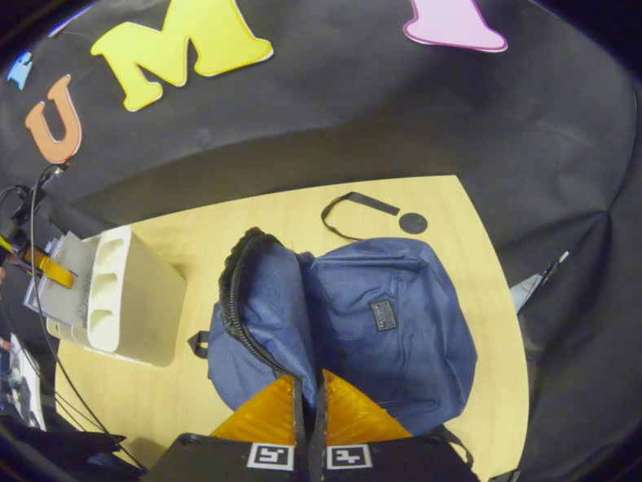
Operator: What distance is the schoolbag located at 362,321 from the camera at? In cm, please. No need to be exact.
Robot: 37 centimeters
Operator: What distance is the spot at pixel 203,373 from the camera at? In cm, please. No need to be exact.
Robot: 38 centimeters
Operator: What distance is the spot at pixel 186,103 from the camera at? In cm, please. No need to be exact.
Robot: 45 centimeters
Operator: What distance is the spot at pixel 464,316 from the camera at? In cm, please. No need to be exact.
Robot: 37 centimeters
Operator: What distance is the spot at pixel 212,223 from the camera at? In cm, please. No need to be exact.
Robot: 65 centimeters
Operator: What distance is the spot at pixel 362,292 from the camera at? In cm, please. No need to be exact.
Robot: 40 centimeters
